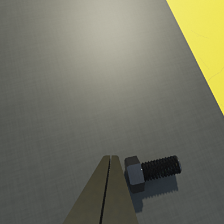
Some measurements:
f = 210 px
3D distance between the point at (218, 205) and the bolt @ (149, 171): 0.089 meters
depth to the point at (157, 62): 0.275 meters
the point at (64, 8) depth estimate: 0.299 meters
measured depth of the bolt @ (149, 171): 0.211 meters
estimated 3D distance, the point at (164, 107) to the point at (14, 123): 0.179 meters
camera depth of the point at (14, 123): 0.248 meters
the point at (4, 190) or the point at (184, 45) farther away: the point at (184, 45)
